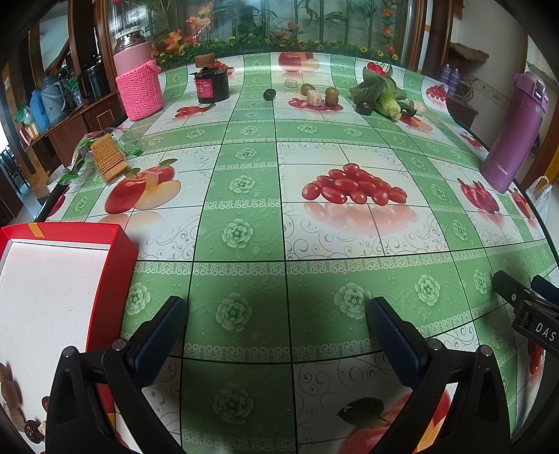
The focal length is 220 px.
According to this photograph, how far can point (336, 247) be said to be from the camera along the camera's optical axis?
0.134 meters

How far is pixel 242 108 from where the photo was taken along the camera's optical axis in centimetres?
27.5

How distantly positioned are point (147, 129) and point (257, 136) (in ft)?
0.617

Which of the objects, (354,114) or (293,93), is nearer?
(354,114)

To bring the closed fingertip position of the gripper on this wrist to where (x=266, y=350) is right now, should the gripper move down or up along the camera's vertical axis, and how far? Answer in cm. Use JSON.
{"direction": "down", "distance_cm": 2.2}

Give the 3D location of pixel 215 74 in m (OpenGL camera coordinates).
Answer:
(-0.100, 0.259, -0.264)

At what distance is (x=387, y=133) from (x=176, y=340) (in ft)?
1.028

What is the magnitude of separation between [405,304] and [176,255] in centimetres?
14.8

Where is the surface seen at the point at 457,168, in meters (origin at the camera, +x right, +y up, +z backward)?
(0.251, 0.095, -0.211)

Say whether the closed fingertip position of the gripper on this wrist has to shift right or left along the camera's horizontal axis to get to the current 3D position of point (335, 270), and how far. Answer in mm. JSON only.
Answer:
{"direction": "right", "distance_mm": 35}

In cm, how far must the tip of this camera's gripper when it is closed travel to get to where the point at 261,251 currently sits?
2.7

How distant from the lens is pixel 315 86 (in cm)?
36.4

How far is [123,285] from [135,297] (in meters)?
0.011

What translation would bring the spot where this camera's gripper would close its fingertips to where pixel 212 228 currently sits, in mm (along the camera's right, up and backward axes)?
(-44, 40, -11)

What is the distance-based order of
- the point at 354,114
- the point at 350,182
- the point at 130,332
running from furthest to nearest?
the point at 354,114, the point at 350,182, the point at 130,332

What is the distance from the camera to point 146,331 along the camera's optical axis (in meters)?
0.071

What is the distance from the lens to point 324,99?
1.008 feet

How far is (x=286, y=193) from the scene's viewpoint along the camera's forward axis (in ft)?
0.528

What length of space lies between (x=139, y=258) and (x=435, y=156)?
1.138 ft

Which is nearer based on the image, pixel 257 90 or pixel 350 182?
pixel 350 182

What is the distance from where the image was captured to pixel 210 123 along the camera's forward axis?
0.244 metres

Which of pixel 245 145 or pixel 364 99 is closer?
pixel 245 145

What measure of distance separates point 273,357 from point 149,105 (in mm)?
407

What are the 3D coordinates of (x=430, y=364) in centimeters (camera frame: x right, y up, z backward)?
(5.3, -4.5, -5.1)

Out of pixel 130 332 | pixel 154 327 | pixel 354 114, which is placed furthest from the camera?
pixel 354 114

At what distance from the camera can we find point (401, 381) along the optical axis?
60 millimetres

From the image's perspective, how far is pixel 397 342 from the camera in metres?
0.072
